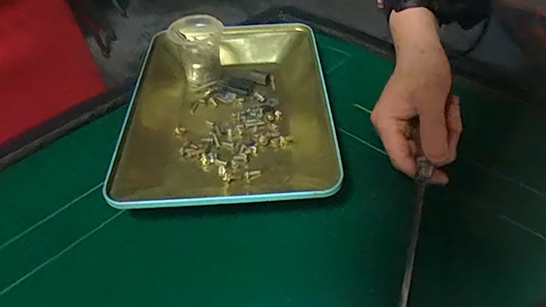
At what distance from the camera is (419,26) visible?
0.408 metres

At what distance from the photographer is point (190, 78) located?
52.8cm

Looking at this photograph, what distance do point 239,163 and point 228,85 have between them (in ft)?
0.439

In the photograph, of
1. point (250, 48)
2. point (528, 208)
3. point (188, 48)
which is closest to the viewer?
point (528, 208)

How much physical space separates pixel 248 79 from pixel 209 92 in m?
0.052

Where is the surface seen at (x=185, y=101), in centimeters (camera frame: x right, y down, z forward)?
(-10.5, -6.3, 51.0)

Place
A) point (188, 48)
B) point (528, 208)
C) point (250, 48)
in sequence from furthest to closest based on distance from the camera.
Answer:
point (250, 48), point (188, 48), point (528, 208)

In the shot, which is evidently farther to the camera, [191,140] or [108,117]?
[108,117]

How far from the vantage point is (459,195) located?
1.320 feet

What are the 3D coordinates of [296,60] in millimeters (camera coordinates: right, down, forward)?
(30, -117, 534)

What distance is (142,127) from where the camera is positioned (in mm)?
459

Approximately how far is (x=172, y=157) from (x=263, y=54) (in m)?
0.203

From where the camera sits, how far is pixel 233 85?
0.521 m

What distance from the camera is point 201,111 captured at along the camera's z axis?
0.496m

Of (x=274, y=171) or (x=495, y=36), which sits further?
(x=495, y=36)

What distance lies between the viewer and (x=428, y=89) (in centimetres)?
37.3

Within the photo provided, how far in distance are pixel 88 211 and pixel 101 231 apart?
0.028 metres

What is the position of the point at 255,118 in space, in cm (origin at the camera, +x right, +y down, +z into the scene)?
(-2.0, -4.0, 47.5)

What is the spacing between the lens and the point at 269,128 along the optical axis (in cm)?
46.6

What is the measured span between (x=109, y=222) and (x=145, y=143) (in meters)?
0.093

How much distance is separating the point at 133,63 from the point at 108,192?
6.402ft

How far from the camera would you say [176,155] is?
0.444m
